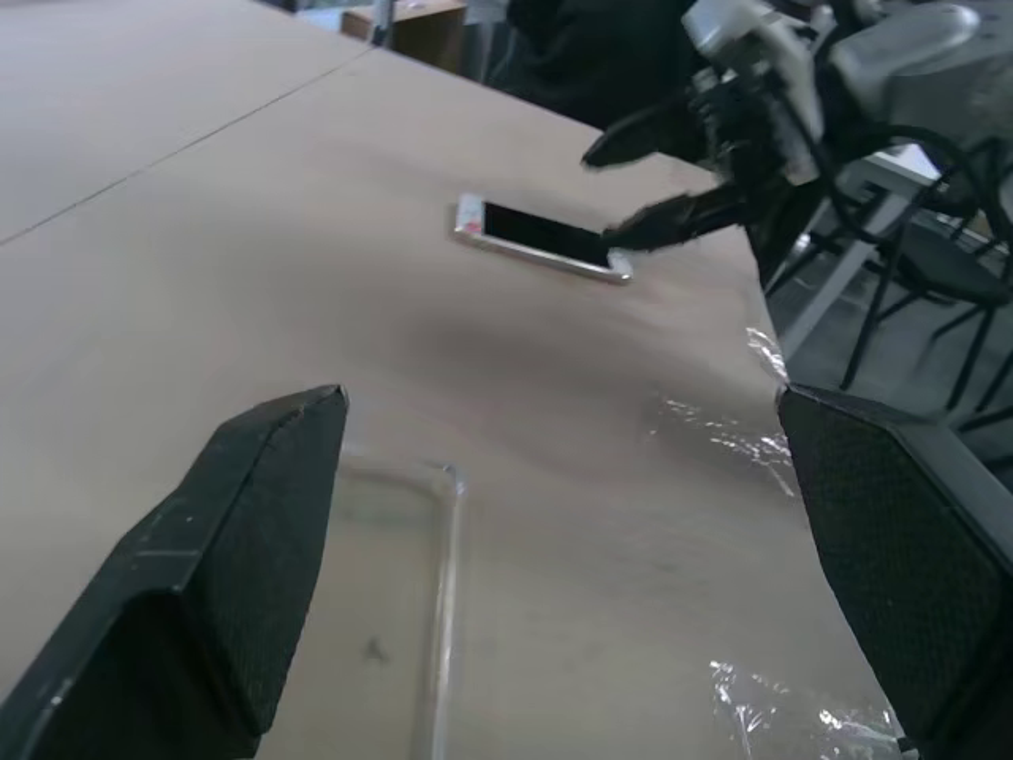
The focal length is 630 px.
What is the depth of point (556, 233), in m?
0.407
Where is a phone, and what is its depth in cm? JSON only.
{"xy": [497, 228], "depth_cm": 38.6}
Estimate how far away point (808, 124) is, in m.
0.267
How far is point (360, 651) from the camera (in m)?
0.174
